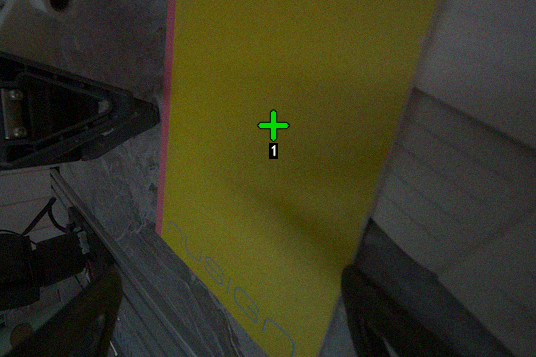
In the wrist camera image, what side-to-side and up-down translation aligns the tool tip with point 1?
1.9 centimetres to the right, 4.6 centimetres up
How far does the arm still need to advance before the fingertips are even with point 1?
approximately 5.0 centimetres
